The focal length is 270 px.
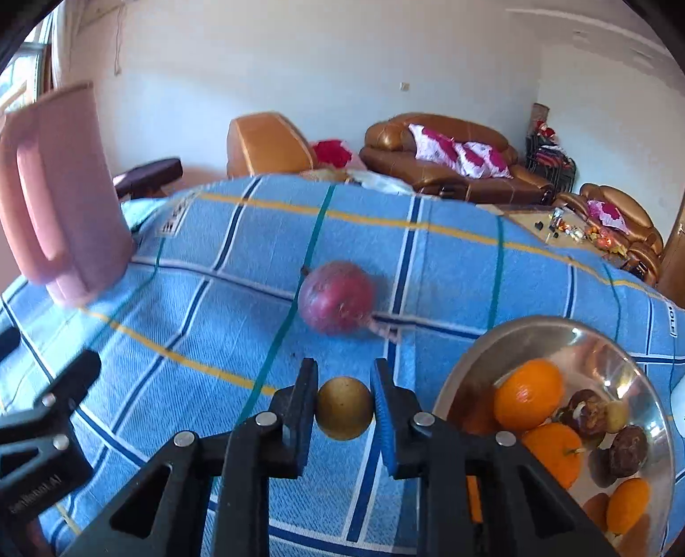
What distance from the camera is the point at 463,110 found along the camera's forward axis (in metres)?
2.454

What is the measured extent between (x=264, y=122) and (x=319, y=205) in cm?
111.6

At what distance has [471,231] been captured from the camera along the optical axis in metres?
0.212

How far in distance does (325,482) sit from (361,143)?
261.5 centimetres

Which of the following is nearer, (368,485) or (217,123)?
(368,485)

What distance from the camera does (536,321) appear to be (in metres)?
0.159

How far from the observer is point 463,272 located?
0.204 metres

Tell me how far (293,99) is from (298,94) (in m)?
0.061

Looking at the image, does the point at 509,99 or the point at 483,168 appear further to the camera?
the point at 509,99

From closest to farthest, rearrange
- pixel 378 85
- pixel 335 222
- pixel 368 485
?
pixel 368 485 → pixel 335 222 → pixel 378 85

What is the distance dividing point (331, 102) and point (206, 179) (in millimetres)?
1239

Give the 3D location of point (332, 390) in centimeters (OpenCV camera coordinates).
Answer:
(-0.4, 4.4, 10.1)

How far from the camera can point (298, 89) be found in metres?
1.839

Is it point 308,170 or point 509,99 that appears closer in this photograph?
point 308,170

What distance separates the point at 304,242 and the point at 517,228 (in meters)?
0.196

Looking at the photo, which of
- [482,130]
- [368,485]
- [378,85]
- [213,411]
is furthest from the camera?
[482,130]

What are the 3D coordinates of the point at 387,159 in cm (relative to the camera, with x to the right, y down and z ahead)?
(36.0, -96.1, 203.4)

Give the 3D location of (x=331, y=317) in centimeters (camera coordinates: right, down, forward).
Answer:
(-0.7, 2.4, 16.9)

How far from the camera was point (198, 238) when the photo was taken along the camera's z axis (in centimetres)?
23.5

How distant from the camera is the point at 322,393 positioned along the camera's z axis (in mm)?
103

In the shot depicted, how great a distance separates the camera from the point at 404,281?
212 mm

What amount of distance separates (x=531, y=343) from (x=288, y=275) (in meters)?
0.198

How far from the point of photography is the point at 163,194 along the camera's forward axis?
148.9 cm
